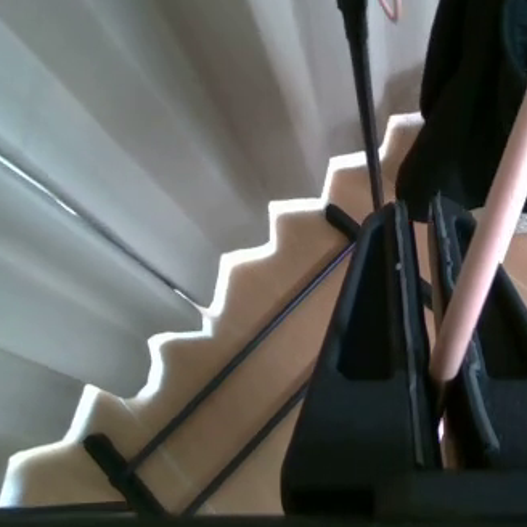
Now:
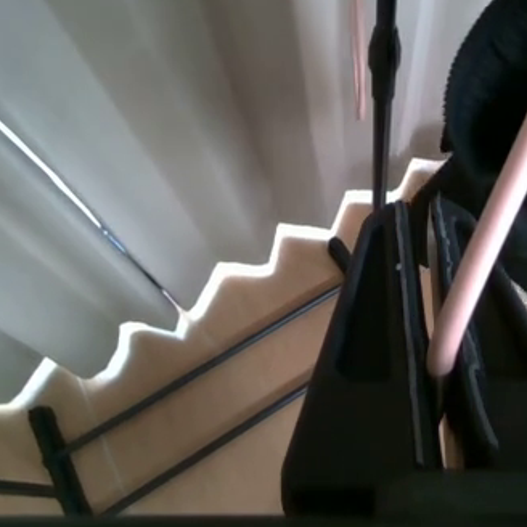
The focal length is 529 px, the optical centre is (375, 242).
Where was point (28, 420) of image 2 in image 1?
[85, 450]
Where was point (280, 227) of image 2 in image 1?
[272, 205]
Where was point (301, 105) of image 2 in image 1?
[270, 76]
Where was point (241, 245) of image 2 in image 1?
[241, 231]
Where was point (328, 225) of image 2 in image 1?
[318, 194]
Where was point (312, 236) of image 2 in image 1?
[306, 208]
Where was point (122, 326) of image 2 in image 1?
[150, 341]
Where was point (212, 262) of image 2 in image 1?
[217, 255]
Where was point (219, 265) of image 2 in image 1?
[224, 257]
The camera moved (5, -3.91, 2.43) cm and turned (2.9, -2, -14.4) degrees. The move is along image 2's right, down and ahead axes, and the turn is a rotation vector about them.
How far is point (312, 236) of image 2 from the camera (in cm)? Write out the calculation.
Same point in image 1: (306, 208)
Lens distortion: small
With the camera's turn undone = (306, 208) rotated by (-2.9, 2, 14.4) degrees = (332, 221)
Parallax in x = 332 − 312 = 20 px
Pixels from centre = 332 − 375 = -43 px
Depth = (focal length × move right − pixels from centre × move ahead) ÷ parallax = (529 × 5 − (-43) × 2.43) ÷ 20 = (2645 − (-104.49)) ÷ 20 = 2749.49 ÷ 20 = 137.5 cm
